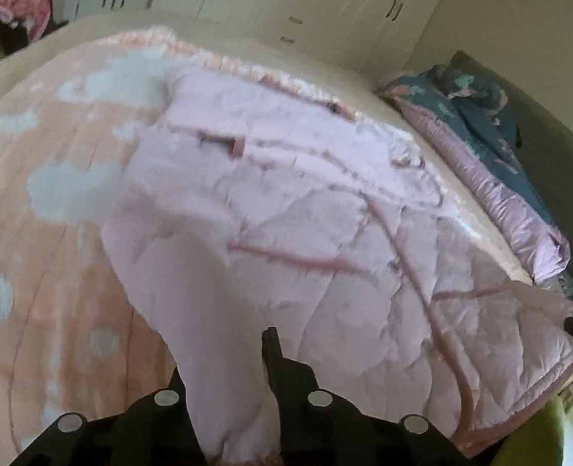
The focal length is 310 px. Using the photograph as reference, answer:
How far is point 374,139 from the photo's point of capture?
1.664ft

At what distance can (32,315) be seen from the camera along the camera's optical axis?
0.150 meters

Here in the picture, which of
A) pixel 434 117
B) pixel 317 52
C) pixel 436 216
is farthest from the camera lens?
pixel 317 52

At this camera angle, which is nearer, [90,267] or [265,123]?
[90,267]

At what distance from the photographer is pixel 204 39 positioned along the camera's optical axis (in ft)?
3.074

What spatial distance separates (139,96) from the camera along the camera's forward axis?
1.396 ft

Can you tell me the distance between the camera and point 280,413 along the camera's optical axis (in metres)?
0.072

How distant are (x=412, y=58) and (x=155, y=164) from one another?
3.239 metres

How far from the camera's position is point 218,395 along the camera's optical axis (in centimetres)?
7.4

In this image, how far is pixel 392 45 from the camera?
255.2cm

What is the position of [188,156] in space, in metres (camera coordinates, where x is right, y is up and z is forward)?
(-0.099, 0.081, 0.308)

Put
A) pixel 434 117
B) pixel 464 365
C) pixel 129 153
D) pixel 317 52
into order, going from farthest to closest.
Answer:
pixel 317 52, pixel 434 117, pixel 129 153, pixel 464 365

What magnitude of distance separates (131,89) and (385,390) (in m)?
0.529

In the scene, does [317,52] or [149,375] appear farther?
[317,52]

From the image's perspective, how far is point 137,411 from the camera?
0.064 meters

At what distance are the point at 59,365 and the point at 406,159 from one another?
554mm

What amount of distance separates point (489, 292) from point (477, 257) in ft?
0.300

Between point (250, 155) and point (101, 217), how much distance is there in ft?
0.595

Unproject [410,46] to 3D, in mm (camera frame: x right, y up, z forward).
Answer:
(1299, 1867, 2569)

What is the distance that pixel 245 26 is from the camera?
225.5 centimetres

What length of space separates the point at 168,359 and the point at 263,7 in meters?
2.805

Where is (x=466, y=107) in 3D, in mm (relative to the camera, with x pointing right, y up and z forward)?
(903, 629, 1279)

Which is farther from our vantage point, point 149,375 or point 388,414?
point 388,414
